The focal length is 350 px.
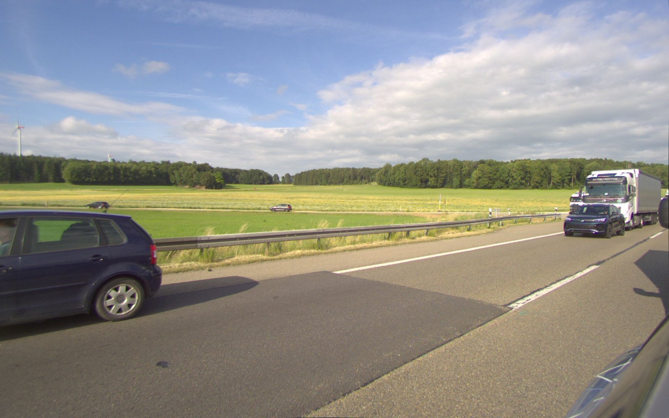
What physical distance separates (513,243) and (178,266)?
12.6 m

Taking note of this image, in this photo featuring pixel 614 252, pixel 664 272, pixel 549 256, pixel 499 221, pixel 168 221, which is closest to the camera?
pixel 664 272

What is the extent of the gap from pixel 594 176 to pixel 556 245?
13593mm

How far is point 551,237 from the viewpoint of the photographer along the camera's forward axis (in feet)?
54.7

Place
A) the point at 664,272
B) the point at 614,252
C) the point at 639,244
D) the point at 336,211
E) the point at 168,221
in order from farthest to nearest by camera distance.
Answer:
the point at 336,211 > the point at 168,221 > the point at 639,244 > the point at 614,252 > the point at 664,272

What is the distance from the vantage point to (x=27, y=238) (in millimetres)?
4688

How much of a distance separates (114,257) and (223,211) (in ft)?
213

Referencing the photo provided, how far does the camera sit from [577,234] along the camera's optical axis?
59.9ft

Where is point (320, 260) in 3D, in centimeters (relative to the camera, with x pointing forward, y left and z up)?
(968, 28, -148)

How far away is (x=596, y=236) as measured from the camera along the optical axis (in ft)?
56.0

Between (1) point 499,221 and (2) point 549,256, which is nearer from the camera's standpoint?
(2) point 549,256

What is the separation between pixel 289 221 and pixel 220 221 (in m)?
9.10

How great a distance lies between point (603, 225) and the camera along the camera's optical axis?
651 inches

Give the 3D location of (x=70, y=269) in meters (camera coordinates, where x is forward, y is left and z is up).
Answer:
(4.18, 3.13, -0.75)

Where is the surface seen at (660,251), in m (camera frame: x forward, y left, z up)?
(11.50, -10.97, -1.48)

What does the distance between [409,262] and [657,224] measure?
28248 millimetres

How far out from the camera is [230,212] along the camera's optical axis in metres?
65.3

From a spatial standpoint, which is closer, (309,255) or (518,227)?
(309,255)

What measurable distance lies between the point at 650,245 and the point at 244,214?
183 feet

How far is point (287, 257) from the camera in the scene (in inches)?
398

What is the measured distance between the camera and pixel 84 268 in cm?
427

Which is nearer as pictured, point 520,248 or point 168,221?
point 520,248

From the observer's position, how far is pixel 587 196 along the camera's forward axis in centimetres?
2296
